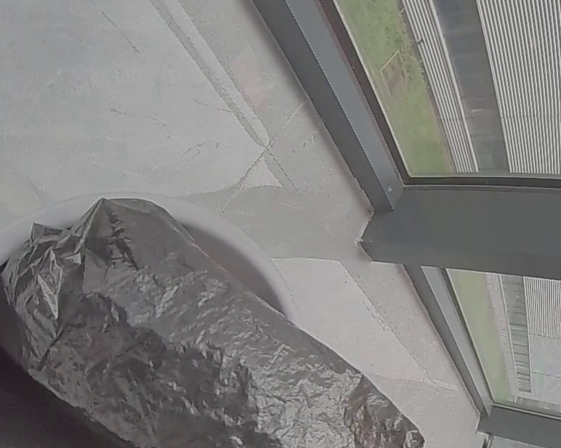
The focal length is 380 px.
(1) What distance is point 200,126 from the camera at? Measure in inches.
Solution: 18.3 in
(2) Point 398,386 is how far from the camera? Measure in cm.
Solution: 83.4 cm
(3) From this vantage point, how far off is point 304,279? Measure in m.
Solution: 0.593 m
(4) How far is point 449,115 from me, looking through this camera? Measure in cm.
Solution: 57.5 cm
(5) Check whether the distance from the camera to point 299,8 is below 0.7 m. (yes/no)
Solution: yes
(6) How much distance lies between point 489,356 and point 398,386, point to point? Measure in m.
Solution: 0.537 m
